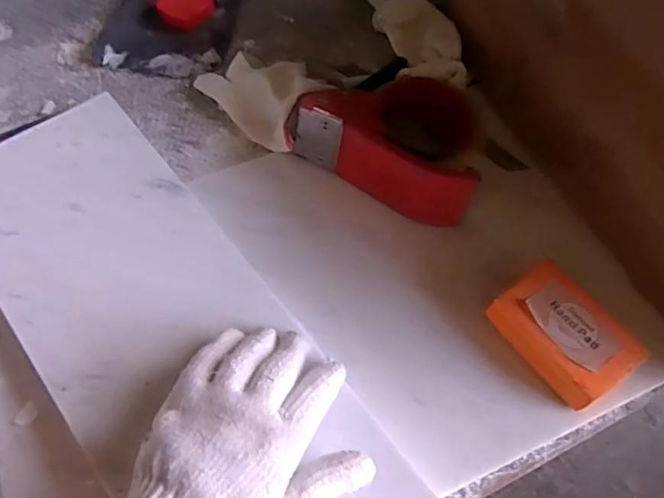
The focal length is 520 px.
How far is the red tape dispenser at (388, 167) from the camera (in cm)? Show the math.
Edges: (284, 129), (479, 129)
Physical size: about 16.2 cm
Apparent size = 479 - 284 = 195 px
Distance = focal length * physical size / apparent size = 520 * 16.2 / 195 = 43.2 cm
